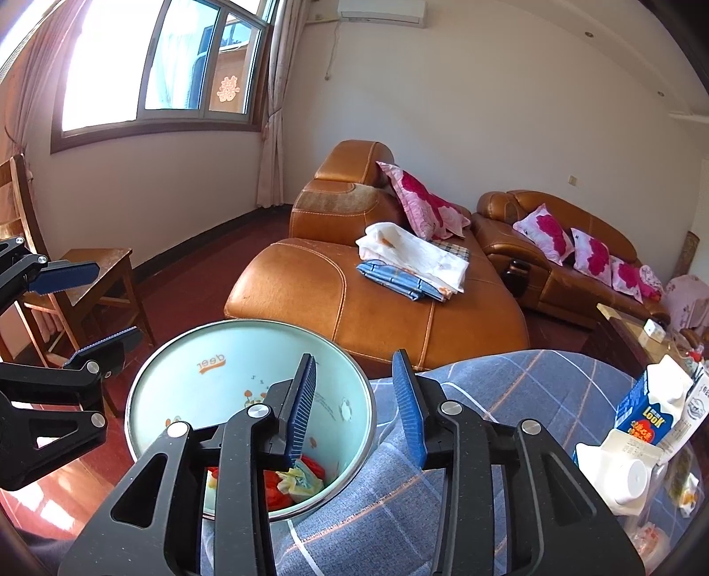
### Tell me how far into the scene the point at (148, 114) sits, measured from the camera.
approx. 95.8 cm

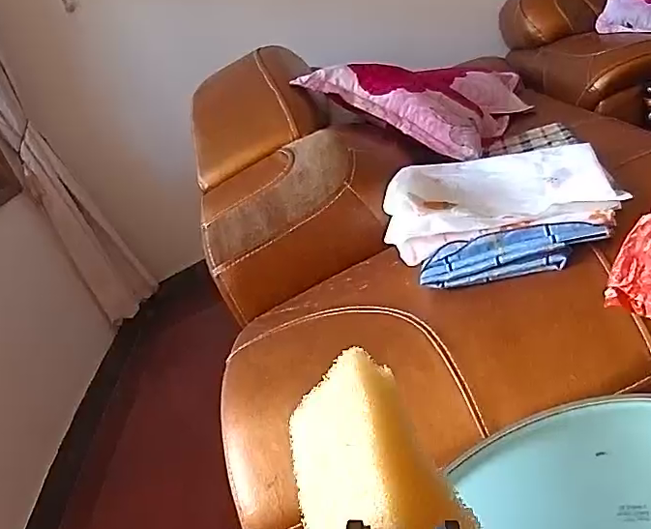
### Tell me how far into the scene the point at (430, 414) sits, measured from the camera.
approx. 74.0 cm

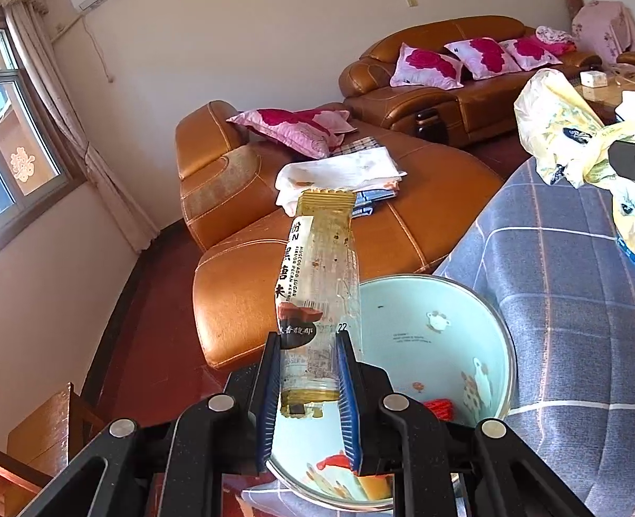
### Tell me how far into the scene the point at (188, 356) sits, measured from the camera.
approx. 133.3 cm

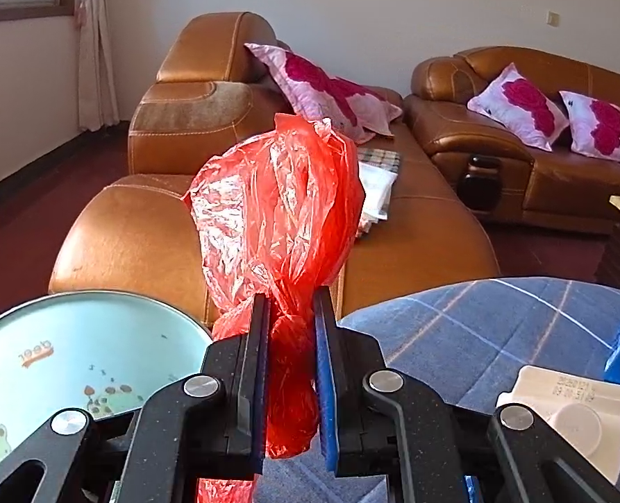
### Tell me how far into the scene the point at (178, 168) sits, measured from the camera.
approx. 114.2 cm

